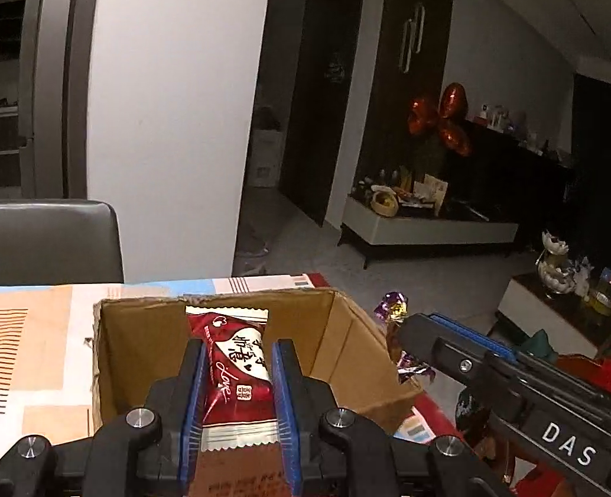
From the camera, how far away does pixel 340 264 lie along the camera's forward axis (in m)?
2.459

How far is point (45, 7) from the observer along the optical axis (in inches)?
34.76

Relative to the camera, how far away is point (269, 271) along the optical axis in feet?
7.124

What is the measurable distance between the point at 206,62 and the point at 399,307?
1210mm

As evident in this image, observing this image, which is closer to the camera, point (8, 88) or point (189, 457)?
point (189, 457)

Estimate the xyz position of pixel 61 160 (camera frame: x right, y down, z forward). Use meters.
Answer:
(-0.878, -0.335, 1.087)

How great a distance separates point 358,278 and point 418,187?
35.43 inches

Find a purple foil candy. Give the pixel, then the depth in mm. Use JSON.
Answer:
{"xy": [393, 306], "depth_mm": 189}

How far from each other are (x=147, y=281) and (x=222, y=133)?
0.677 meters

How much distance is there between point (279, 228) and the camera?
279.8cm

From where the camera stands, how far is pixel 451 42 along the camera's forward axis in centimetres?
241.0

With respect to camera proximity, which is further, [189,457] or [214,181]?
[214,181]

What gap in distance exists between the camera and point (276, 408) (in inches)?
3.80

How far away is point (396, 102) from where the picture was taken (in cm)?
240.6

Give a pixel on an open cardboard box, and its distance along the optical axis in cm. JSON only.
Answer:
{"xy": [353, 364], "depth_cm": 34.1}

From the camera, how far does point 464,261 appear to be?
3038 millimetres

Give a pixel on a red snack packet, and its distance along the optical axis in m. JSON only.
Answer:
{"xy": [238, 376], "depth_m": 0.115}

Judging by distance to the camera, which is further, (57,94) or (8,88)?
(8,88)

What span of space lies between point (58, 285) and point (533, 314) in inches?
81.22

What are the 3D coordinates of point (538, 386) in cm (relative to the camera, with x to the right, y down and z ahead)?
(7.5, 4.1, 9.1)
